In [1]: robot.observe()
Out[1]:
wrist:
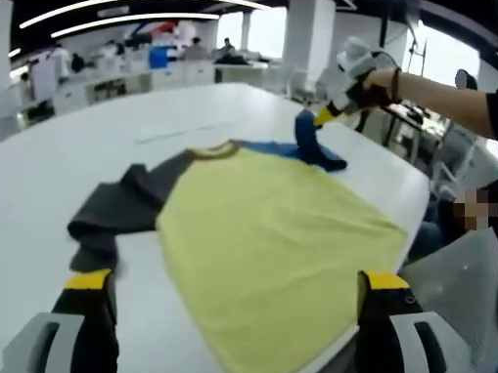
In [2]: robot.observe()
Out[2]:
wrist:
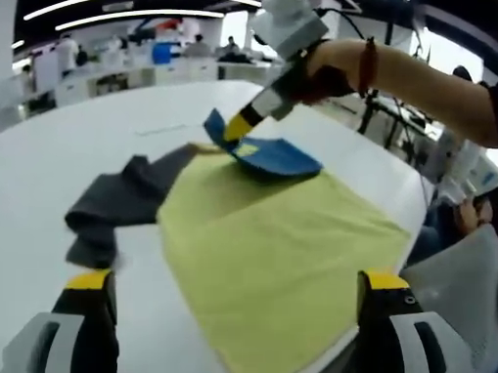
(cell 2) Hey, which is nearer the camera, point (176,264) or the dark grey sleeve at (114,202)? Point (176,264)
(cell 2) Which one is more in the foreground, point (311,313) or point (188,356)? Point (188,356)
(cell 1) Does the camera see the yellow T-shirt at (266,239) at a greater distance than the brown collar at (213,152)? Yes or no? No
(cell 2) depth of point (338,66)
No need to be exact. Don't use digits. Seventeen centimetres
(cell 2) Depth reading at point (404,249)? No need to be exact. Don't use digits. Twenty-eight centimetres
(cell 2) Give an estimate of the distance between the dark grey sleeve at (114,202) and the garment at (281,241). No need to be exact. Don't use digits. Twenty-six centimetres
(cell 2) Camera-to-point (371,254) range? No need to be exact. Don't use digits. Twenty-seven centimetres
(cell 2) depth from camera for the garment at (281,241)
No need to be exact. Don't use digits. Twenty-seven centimetres
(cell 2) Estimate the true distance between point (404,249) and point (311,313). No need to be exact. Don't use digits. Twenty-two centimetres
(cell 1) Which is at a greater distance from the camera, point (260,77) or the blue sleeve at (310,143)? Point (260,77)
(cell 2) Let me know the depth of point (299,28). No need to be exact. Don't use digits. Sixteen centimetres
